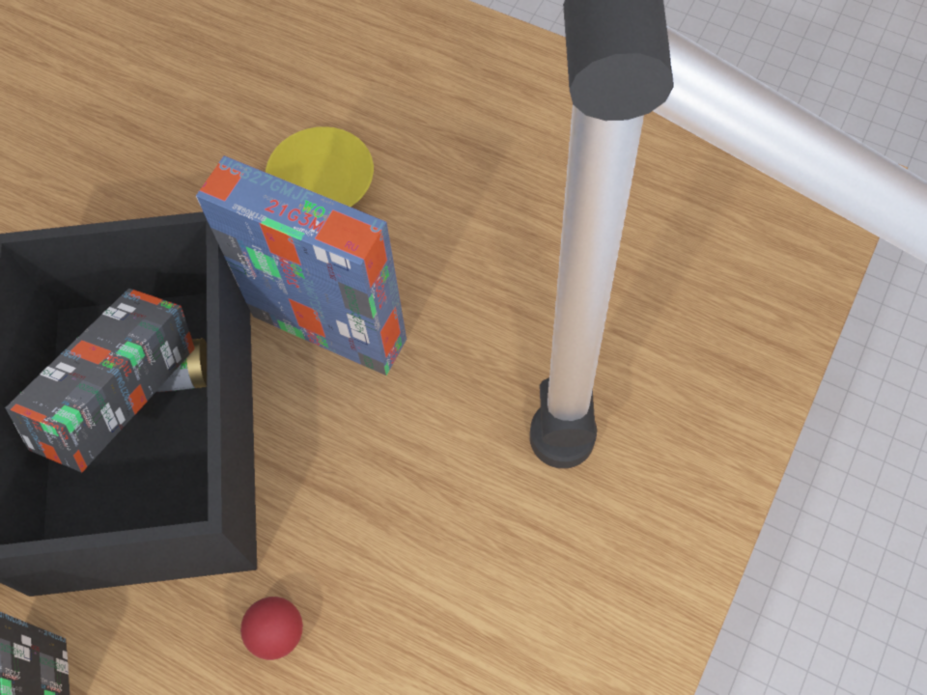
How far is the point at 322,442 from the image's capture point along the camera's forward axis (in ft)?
3.989

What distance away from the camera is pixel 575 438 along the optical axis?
1.116 meters

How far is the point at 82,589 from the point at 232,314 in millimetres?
355

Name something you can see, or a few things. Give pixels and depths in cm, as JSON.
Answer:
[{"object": "box", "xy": [101, 379], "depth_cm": 107.4}, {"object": "ball", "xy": [271, 627], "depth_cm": 106.0}]

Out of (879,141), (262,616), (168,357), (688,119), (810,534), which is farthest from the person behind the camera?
(879,141)

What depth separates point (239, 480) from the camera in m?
1.112

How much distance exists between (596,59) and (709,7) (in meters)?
1.886

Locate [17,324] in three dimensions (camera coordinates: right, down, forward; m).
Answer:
(-0.516, -0.026, 1.165)

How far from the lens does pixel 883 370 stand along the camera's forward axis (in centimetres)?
189.1

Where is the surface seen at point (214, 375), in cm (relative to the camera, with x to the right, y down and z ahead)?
(-26.5, 3.0, 107.0)

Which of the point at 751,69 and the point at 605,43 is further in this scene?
the point at 751,69

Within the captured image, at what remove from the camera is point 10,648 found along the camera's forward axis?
0.976 m

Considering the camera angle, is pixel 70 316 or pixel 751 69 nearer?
pixel 70 316

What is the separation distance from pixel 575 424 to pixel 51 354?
66.3 cm

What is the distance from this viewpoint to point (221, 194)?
3.395 feet

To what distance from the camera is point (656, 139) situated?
4.566 ft

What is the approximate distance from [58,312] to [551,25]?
1.382 metres

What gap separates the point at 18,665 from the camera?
98.6cm
